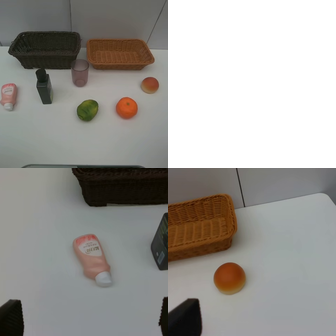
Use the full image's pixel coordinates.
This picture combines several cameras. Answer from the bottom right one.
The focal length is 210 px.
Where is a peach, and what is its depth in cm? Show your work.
Location: (229, 278)
Opposite edges: (215, 285), (244, 271)
Size in pixels = √((244 - 215)² + (285 - 271)²) = 32 px
Physical size ≈ 6.7 cm
Depth = focal length · physical size / size in pixels = 210 · 6.7 / 32 = 44.0 cm
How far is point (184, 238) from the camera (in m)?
0.601
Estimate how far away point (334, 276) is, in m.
0.473
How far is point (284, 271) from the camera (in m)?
0.496
